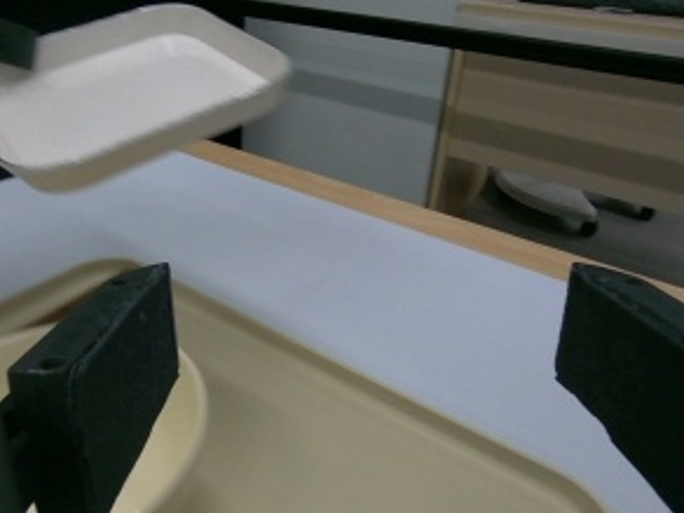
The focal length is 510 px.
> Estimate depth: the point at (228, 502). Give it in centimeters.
23.9 cm.
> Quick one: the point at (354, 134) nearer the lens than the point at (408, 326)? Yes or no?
No.
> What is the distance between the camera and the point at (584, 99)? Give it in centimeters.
129.2 cm.
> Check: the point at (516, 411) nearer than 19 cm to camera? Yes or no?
No.
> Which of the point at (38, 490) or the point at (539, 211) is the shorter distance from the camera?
The point at (38, 490).
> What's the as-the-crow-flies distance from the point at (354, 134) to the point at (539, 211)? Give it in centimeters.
83.1 cm.
